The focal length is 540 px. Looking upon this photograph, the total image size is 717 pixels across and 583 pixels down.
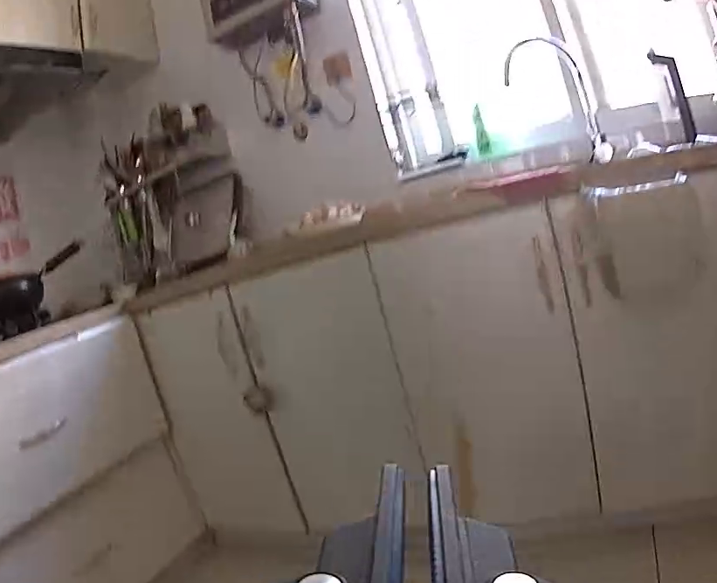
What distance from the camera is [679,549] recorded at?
84.1 centimetres

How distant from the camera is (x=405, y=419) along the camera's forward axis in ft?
3.705

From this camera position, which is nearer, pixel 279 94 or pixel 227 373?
pixel 227 373

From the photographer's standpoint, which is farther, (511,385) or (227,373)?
(227,373)

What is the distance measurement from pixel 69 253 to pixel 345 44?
3.385 ft

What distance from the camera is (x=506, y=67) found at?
1.395 metres

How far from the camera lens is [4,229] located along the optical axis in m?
1.584

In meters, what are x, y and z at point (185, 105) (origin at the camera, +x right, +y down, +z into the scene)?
(-0.635, -0.682, 1.805)

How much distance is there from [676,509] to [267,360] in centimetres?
97.9

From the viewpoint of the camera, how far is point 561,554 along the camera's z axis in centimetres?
97.3

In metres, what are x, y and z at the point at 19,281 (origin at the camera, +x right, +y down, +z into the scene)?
(-0.955, -0.056, 1.294)

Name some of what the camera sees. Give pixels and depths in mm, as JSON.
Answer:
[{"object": "black pan", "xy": [11, 297], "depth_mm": 1265}]

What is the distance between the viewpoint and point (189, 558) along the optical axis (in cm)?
135.7

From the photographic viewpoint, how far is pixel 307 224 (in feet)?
4.343

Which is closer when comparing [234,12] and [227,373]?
[227,373]

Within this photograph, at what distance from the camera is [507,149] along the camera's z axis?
4.914ft

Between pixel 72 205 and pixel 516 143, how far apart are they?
1.612 m

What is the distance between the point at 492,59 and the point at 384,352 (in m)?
0.957
